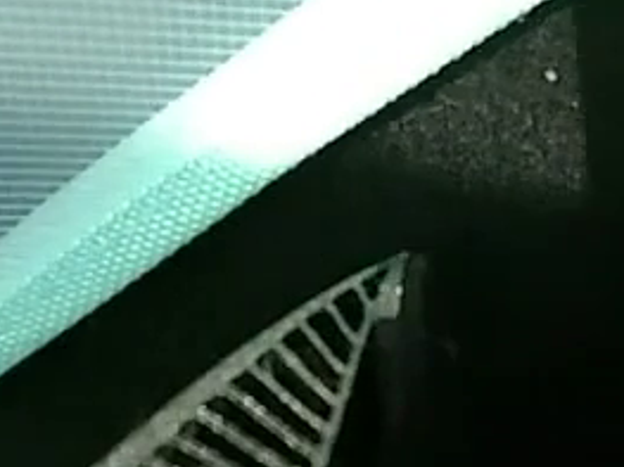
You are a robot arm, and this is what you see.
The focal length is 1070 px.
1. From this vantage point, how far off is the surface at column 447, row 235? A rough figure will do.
0.16 metres.
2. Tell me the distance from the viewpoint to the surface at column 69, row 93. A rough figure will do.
0.15 metres.
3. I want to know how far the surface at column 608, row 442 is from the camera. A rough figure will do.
0.18 metres.
